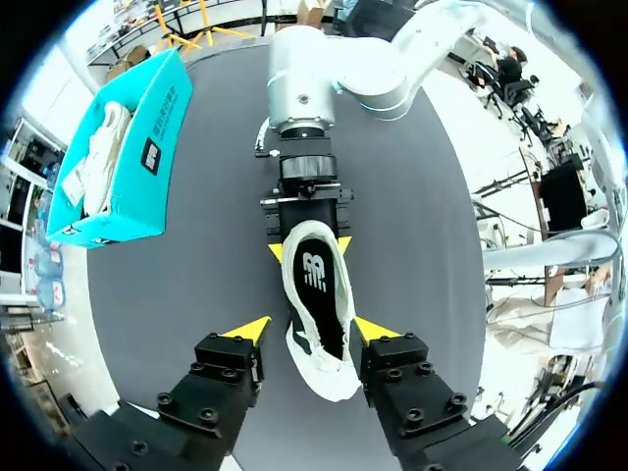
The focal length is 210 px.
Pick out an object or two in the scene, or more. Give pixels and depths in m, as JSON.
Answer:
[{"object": "shoe", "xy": [316, 294], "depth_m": 0.296}]

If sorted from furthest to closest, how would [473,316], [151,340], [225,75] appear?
[225,75], [473,316], [151,340]

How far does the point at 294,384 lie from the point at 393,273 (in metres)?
0.27

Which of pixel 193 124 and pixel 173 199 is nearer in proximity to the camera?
pixel 173 199

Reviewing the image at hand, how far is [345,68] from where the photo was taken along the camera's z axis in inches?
8.40

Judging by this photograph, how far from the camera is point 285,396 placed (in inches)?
11.68

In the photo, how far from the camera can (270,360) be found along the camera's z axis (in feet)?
1.01

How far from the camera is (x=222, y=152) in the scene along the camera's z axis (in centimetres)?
35.3

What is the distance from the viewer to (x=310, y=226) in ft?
0.77

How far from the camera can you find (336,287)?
28.8cm

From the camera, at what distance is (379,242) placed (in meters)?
0.35

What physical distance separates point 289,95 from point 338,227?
0.20 meters

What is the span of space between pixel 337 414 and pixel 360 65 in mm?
587

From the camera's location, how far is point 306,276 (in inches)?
11.81

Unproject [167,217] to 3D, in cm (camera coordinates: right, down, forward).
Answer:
(-27.7, -4.4, 32.4)

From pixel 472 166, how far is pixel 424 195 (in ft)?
5.54

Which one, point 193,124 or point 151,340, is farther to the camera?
point 193,124

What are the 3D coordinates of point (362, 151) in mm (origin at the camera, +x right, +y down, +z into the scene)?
(100, -178, 381)
